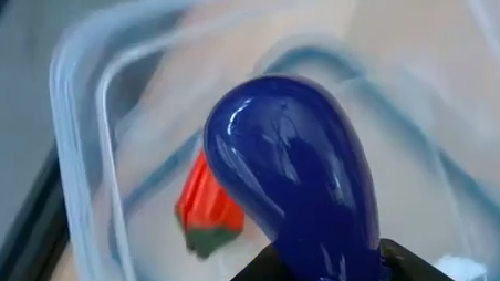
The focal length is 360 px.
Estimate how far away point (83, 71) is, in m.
0.21
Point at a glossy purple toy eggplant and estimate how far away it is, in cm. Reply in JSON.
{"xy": [287, 159], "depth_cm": 7.9}
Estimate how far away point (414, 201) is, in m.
0.18
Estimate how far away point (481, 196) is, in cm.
17.9
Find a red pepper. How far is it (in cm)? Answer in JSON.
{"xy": [210, 214], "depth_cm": 15.6}
